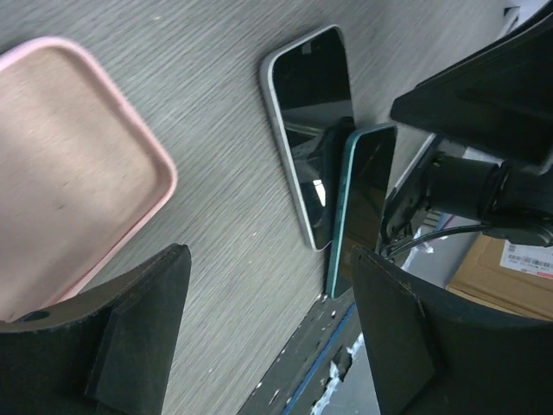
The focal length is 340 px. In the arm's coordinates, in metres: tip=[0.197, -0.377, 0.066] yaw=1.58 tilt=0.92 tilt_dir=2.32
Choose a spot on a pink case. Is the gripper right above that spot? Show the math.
Pink case: at (87, 175)
Spot straight below the gripper: (203, 222)
Gap right in the picture ≈ -0.054 m
Gap up in the picture ≈ 0.033 m
Picture right, in the arm's axes = (cos(yaw), sin(yaw)) = (cos(1.58), sin(1.58)) = (-0.009, 1.000)
Picture up, in the arm's axes = (-sin(yaw), cos(yaw)) = (-1.000, -0.009)
Move = gap right × picture right + gap up × picture up = -0.054 × (-0.009, 1.000) + 0.033 × (-1.000, -0.009) = (-0.033, -0.054) m
Target = tip + move = (0.197, -0.377) + (-0.033, -0.054) = (0.164, -0.431) m
Length of the move = √((-0.033)² + (-0.054)²) = 0.063 m
Lined up (within 0.02 m)? 0.063 ≥ 0.02, so no
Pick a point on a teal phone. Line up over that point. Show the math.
Teal phone: at (369, 147)
Spot straight below the gripper: (203, 222)
Gap right in the picture ≈ 0.131 m
Gap up in the picture ≈ 0.030 m
Picture right, in the arm's axes = (cos(yaw), sin(yaw)) = (cos(1.58), sin(1.58)) = (-0.009, 1.000)
Picture up, in the arm's axes = (-sin(yaw), cos(yaw)) = (-1.000, -0.009)
Move = gap right × picture right + gap up × picture up = 0.131 × (-0.009, 1.000) + 0.030 × (-1.000, -0.009) = (-0.031, 0.131) m
Target = tip + move = (0.197, -0.377) + (-0.031, 0.131) = (0.166, -0.246) m
Length of the move = √((-0.031)² + 0.131²) = 0.135 m
Lined up already (within 0.02 m)? 0.135 ≥ 0.02, so no
